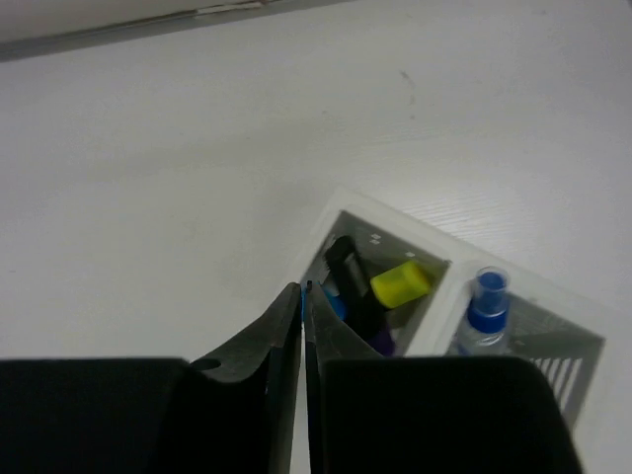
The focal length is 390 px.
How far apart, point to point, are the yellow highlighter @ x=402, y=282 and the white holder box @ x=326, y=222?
Approx. 6.6 cm.
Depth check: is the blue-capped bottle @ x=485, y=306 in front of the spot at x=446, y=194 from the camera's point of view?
Yep.
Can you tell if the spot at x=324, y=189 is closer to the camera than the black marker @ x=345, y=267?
Nope.
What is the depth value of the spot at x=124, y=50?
Approx. 46.6 cm.
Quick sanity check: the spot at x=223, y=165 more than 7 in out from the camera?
Yep.
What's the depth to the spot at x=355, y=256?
Approx. 23.8 cm.
